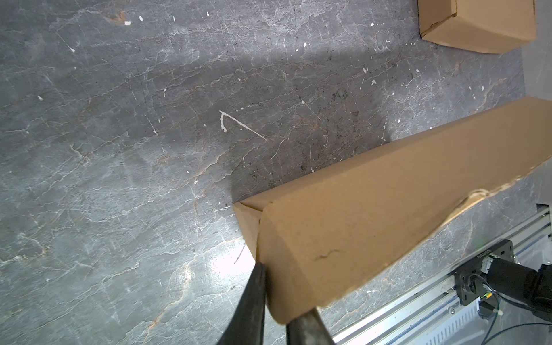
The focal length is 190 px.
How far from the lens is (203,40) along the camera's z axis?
0.770 feet

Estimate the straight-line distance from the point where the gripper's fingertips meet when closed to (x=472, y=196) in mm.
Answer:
125

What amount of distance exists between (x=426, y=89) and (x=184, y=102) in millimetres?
424

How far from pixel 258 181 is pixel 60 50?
239 millimetres

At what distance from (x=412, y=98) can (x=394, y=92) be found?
1.76 inches

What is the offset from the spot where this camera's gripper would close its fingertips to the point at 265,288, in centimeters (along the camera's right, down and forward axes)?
(-0.3, -0.3, -1.6)

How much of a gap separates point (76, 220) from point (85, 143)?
73 millimetres

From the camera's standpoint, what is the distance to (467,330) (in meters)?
0.405

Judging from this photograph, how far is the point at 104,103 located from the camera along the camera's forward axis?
203mm

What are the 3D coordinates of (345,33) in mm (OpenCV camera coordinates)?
(110, -191, 304)

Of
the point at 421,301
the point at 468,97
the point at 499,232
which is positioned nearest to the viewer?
the point at 421,301

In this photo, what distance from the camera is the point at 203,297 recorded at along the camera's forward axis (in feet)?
0.769

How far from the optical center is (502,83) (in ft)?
1.496

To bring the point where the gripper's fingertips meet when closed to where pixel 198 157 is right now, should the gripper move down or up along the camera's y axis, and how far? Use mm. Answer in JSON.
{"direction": "up", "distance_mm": 57}

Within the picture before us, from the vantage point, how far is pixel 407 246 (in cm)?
9.0

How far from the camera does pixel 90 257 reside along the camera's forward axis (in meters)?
0.199

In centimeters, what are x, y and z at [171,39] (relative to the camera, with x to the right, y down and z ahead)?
(-12.0, -13.4, 22.3)

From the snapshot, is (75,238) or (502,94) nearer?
(75,238)

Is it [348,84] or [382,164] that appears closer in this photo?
[382,164]

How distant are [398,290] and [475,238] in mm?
237

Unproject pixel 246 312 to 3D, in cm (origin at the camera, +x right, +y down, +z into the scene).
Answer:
(-0.9, 4.5, 6.3)

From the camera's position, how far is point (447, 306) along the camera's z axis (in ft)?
1.262

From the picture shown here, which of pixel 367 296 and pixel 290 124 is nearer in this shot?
pixel 290 124

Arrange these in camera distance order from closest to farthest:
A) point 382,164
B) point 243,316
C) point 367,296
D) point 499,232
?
point 243,316 → point 382,164 → point 367,296 → point 499,232

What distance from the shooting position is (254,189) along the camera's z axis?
255 millimetres

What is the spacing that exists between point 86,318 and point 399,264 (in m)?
0.437

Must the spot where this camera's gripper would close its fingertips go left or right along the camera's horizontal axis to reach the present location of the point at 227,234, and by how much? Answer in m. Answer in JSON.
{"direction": "left", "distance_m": 0.060}
